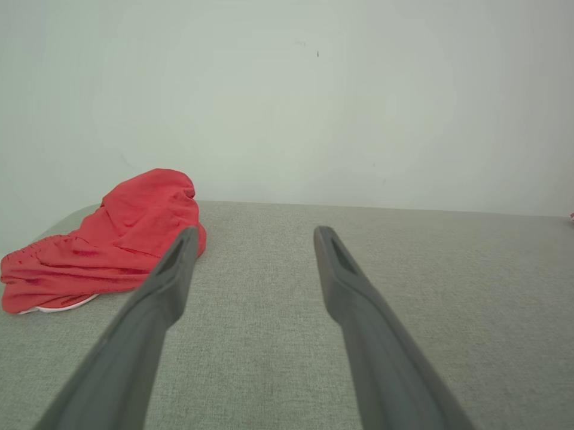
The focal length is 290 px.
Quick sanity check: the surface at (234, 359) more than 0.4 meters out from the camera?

no

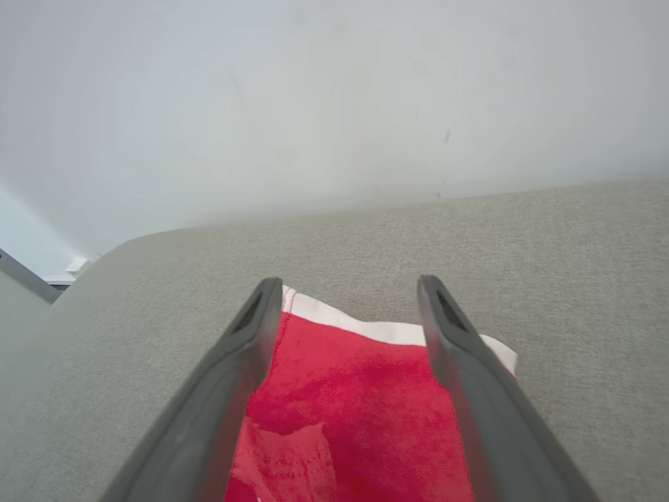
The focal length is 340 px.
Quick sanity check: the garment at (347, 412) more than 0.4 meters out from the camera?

no

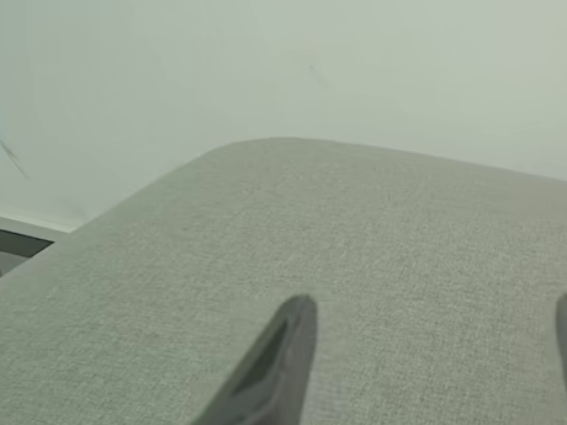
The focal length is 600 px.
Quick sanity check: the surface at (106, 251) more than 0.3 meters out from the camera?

yes

